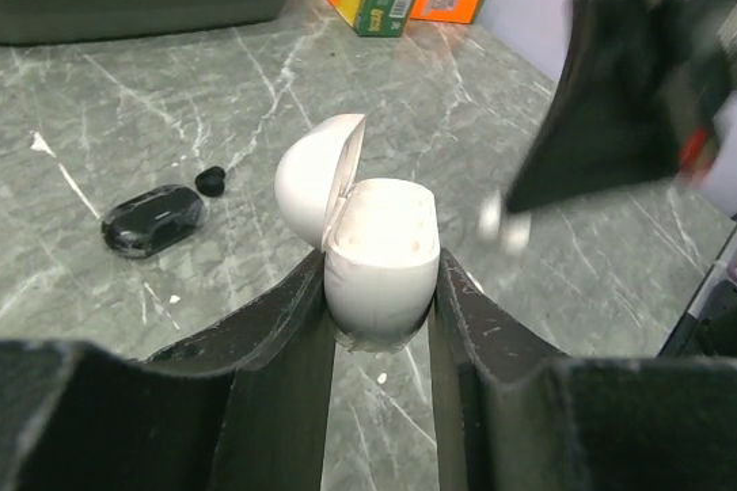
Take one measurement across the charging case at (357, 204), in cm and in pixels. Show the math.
Real size ≈ 5.0 cm
Edge pixels: (321, 124), (415, 334)
Size in pixels = √((415 − 321)² + (334 − 124)²) = 230 px
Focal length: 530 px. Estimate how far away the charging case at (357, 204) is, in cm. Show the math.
Distance from the camera = focal length × real size / size in pixels = 530 × 5.0 / 230 = 11.5 cm
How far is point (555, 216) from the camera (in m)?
0.534
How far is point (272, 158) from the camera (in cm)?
45.2
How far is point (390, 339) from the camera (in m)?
0.110
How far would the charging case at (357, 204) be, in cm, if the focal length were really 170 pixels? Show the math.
Distance from the camera = focal length × real size / size in pixels = 170 × 5.0 / 230 = 3.7 cm
